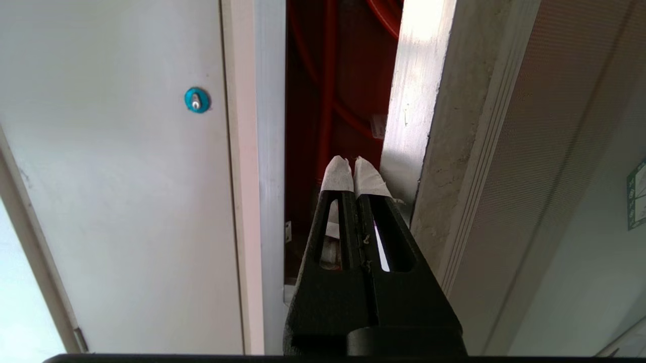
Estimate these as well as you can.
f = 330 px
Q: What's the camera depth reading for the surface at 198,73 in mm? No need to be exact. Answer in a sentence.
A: The distance between the lens and the surface at 198,73 is 631 mm.
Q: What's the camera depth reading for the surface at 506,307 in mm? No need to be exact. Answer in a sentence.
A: The distance between the lens and the surface at 506,307 is 572 mm.
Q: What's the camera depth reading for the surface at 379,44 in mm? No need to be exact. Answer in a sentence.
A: The distance between the lens and the surface at 379,44 is 535 mm.
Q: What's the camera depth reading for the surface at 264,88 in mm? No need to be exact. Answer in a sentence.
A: The distance between the lens and the surface at 264,88 is 410 mm.
